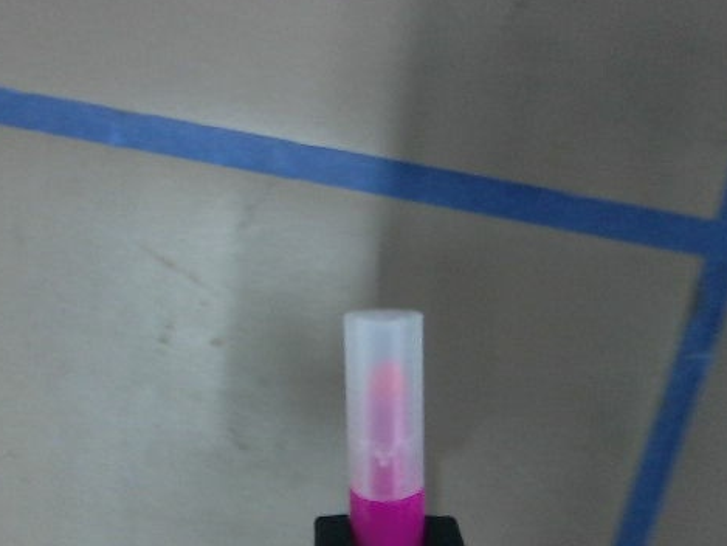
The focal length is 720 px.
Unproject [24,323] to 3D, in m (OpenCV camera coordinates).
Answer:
(-0.090, 0.013, 0.186)

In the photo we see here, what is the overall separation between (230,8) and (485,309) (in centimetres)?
10.0

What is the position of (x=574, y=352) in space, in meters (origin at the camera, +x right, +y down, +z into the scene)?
(0.055, 0.021, 0.191)

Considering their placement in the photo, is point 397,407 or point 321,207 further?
point 321,207

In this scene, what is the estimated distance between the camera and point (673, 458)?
195mm

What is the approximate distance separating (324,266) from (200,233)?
0.109 ft

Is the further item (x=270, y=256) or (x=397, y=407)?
(x=270, y=256)

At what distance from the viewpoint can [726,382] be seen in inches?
7.60

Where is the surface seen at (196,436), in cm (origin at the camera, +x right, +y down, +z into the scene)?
(-4.5, 4.4, 19.1)

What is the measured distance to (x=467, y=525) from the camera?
0.644 ft

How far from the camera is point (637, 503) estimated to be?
0.197 meters

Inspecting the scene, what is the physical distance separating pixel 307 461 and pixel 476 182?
8.6 cm

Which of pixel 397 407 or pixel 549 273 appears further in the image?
pixel 549 273

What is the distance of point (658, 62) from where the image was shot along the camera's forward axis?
183 millimetres

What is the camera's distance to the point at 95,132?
0.181 meters

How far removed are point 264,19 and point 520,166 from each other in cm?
7.4

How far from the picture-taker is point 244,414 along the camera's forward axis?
0.626 feet

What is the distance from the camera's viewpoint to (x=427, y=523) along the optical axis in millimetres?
142

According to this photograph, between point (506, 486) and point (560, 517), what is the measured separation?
1.8 cm

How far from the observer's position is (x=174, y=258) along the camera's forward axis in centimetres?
18.6

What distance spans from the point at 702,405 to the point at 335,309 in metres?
0.101
